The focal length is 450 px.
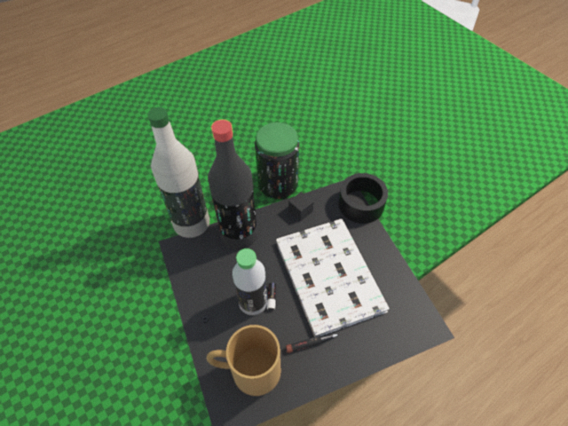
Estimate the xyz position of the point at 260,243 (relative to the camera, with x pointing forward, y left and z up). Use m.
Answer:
(0.910, 0.048, -0.062)

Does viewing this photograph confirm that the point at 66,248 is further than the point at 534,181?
No

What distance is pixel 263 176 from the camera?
924 millimetres

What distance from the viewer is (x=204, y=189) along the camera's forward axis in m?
0.993

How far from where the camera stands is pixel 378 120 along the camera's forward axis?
3.657ft

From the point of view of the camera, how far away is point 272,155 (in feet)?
2.834

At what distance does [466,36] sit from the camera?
4.307 feet

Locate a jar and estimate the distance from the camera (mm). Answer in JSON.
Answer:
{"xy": [277, 160], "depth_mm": 868}

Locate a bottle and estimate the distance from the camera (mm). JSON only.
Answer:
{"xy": [249, 282], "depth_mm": 722}

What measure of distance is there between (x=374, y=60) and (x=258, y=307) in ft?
2.627

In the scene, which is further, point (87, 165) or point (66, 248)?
point (87, 165)

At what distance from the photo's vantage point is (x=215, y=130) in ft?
2.207

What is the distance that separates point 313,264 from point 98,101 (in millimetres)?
728

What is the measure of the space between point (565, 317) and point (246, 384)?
1583 mm

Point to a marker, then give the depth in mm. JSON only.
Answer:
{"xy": [308, 343], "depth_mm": 778}

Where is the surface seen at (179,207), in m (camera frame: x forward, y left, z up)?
(0.833, 0.193, 0.011)

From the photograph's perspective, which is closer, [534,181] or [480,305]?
[534,181]

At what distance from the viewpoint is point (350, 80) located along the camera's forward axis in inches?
47.38

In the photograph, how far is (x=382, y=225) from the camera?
3.060 ft

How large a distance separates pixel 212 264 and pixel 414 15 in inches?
40.11
